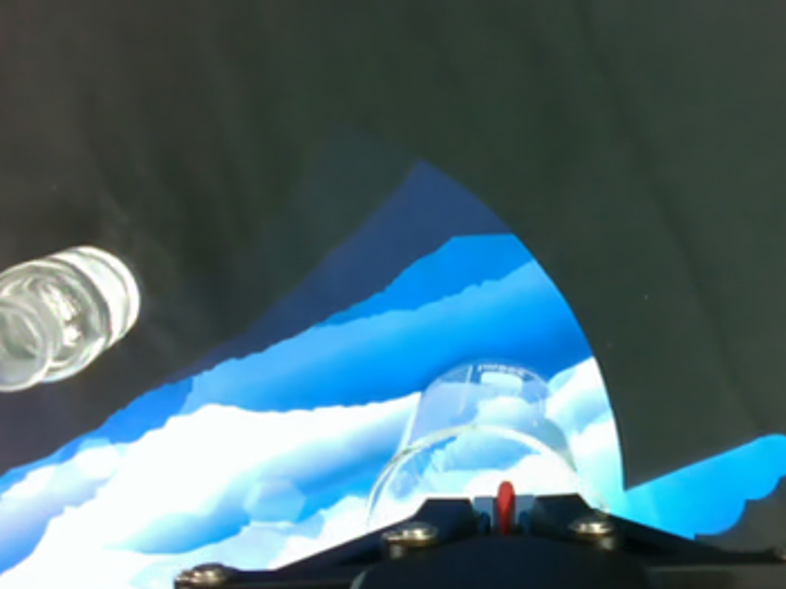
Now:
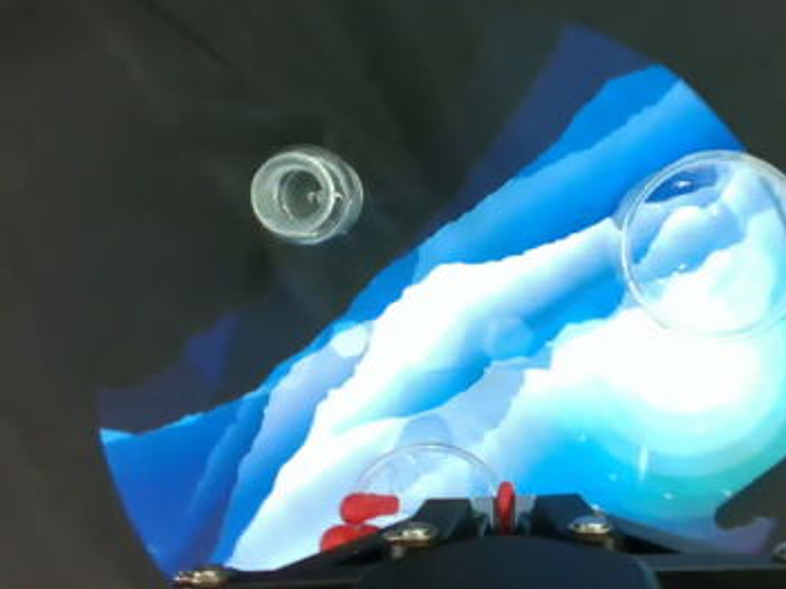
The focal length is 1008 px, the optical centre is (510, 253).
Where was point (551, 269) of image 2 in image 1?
[340, 438]
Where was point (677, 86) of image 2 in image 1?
[528, 264]
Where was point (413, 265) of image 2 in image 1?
[183, 395]
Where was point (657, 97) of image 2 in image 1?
[503, 271]
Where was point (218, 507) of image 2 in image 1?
out of view
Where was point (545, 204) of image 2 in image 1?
[349, 361]
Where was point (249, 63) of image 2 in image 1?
[30, 126]
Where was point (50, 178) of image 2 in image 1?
out of view
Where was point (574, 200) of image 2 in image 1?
[383, 363]
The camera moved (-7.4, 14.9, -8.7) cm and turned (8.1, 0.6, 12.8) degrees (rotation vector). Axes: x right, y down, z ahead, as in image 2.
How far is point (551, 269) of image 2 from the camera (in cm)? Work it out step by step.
Match in image 1: (340, 438)
Lens distortion: small
Without the rotation = (340, 438) rotated by (-8.1, -0.6, -12.8) degrees = (386, 626)
Shift in y = 626 - 269 = 357 px
Pixels from centre = 626 - 253 = 373 px
Depth = (focal length * move down - pixels from centre * move ahead) / shift = (1008 * 14.9 - 373 * (-8.7)) / 357 = (15019.2 - (-3245.1)) / 357 = 18264.3 / 357 = 51.2 cm
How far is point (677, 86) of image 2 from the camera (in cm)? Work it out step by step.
Match in image 1: (528, 264)
Lens distortion: small
Without the rotation = (528, 264) rotated by (-8.1, -0.6, -12.8) degrees = (536, 403)
Shift in y = 403 - 86 = 317 px
Pixels from centre = 403 - 253 = 150 px
Depth = (focal length * move down - pixels from centre * move ahead) / shift = (1008 * 14.9 - 150 * (-8.7)) / 317 = (15019.2 - (-1305)) / 317 = 16324.2 / 317 = 51.5 cm
